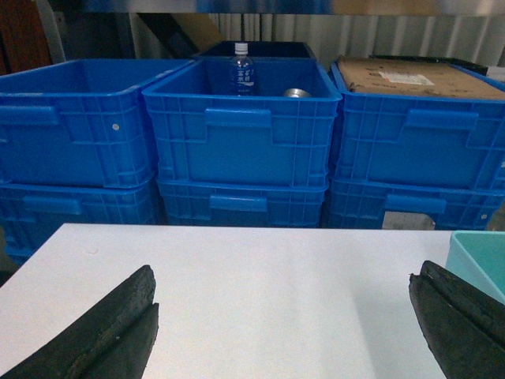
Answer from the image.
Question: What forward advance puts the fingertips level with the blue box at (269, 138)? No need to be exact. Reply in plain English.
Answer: In the gripper's forward direction, the gap from the tips to the blue box at (269, 138) measures 43 centimetres.

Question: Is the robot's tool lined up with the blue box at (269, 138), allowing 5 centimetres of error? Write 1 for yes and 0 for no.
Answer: 0

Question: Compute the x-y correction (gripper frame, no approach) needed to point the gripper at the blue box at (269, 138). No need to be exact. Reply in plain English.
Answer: To center the blue box at (269, 138) on the tool axis, the gripper moves 1 centimetre to the right and 11 centimetres down.

